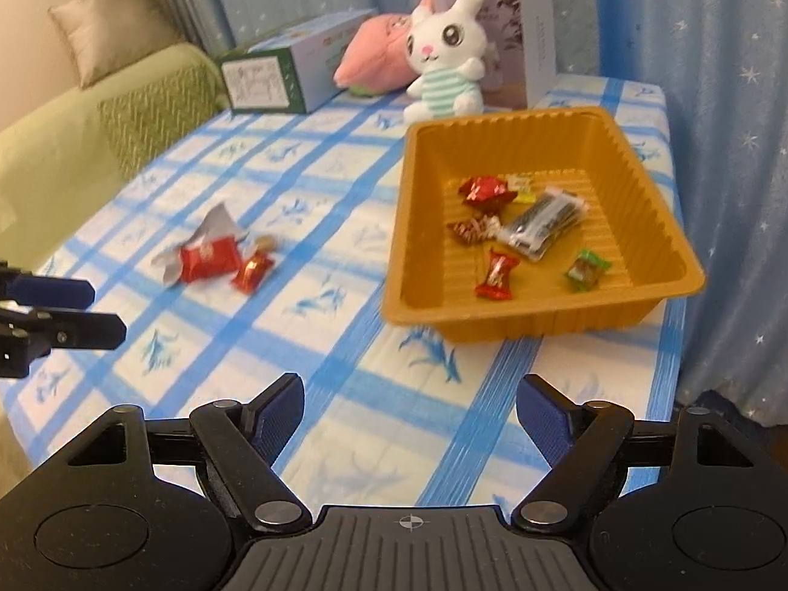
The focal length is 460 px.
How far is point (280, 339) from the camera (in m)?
0.37
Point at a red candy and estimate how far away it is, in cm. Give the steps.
Pixel: (487, 194)
Edges: (470, 178), (502, 208)
Size in pixels = sqrt((502 - 470)^2 + (208 - 178)^2) = 44 px
Physical size ≈ 4.3 cm
Depth = focal length * physical size / size in pixels = 460 * 4.3 / 44 = 45.0 cm
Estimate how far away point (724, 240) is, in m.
0.71
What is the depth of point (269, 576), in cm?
4.4
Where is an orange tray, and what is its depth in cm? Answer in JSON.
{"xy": [578, 150], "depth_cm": 45.6}
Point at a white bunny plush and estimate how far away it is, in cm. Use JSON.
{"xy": [447, 43], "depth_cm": 51.9}
